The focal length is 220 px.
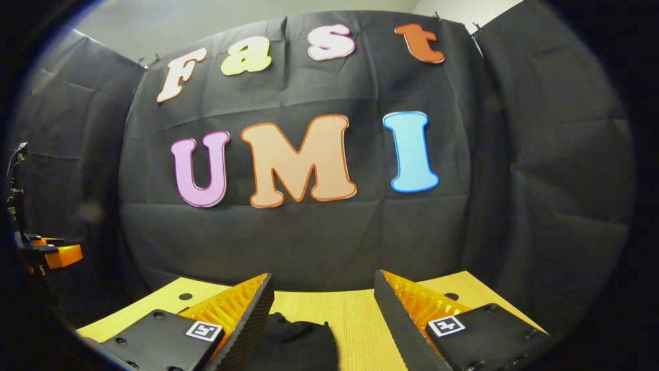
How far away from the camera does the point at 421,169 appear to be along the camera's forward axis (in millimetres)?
676

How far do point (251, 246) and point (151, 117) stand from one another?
0.86m

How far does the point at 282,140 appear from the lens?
2.274 feet

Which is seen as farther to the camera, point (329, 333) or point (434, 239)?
point (434, 239)

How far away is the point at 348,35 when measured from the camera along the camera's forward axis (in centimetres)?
73.5

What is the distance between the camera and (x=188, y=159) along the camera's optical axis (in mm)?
711

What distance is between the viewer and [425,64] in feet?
2.30

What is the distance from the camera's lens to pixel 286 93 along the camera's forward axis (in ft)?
2.34

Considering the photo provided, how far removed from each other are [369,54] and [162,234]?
1202mm

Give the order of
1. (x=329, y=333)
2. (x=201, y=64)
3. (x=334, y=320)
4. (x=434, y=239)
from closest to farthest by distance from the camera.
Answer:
(x=329, y=333) < (x=334, y=320) < (x=434, y=239) < (x=201, y=64)

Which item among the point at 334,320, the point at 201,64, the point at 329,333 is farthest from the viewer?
the point at 201,64

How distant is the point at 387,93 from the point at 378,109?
0.09 m

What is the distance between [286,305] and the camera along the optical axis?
0.57 meters

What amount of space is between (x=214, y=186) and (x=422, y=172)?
28.46 inches

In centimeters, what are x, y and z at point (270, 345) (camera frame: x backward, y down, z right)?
(-33.8, 40.0, -12.5)

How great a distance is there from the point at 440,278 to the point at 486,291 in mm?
199

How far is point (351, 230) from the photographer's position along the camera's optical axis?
2.211 feet

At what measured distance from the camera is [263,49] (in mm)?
737

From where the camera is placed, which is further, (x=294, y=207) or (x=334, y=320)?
(x=294, y=207)

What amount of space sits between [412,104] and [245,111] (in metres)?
0.60

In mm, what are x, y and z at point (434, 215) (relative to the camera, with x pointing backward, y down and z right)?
(-664, 106, 354)

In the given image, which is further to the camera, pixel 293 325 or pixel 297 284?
pixel 297 284

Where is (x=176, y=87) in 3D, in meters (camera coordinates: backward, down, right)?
(-0.728, -0.542, -0.705)
